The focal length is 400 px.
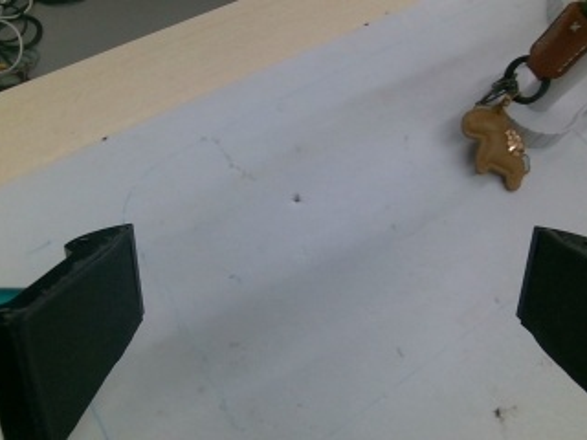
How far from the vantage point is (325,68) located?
0.274m

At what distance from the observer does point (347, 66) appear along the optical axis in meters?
0.276

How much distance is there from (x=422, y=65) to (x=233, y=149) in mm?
149

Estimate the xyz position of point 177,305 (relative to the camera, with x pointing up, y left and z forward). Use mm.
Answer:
(-45, 62, 211)

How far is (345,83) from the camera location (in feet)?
0.891

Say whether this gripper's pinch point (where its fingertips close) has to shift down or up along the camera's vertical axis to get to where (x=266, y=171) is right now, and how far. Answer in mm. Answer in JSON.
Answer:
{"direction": "up", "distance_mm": 37}

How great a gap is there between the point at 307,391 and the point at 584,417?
0.146m

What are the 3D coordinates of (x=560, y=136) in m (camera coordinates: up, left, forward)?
(0.054, -0.174, 0.259)

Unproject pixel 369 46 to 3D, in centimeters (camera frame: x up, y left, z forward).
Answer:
(12.4, -5.5, 28.5)

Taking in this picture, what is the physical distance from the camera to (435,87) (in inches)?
10.89

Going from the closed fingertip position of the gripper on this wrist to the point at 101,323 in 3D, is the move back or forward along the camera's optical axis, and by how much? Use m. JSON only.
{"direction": "back", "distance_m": 0.039}

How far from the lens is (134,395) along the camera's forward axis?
7.64 inches

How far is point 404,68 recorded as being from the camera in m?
0.280

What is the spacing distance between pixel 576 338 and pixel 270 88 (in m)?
0.227

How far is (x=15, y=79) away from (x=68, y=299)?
1.171m

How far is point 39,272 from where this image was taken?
0.211 m

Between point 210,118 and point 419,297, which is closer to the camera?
point 419,297

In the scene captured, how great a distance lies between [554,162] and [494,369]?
144 mm

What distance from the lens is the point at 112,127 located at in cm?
26.6

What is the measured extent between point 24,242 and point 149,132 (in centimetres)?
9.3

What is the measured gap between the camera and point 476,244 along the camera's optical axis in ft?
0.778

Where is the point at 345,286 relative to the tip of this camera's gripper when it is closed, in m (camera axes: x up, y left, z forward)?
(-0.030, -0.020, 0.108)

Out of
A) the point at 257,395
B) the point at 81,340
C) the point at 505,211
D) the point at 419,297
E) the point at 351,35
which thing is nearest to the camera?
the point at 81,340

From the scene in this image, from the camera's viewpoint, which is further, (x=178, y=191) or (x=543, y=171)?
(x=543, y=171)

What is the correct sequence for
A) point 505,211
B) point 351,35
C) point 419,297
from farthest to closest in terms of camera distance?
point 351,35 > point 505,211 > point 419,297

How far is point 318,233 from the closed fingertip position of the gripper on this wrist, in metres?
0.118

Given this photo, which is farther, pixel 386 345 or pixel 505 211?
pixel 505 211
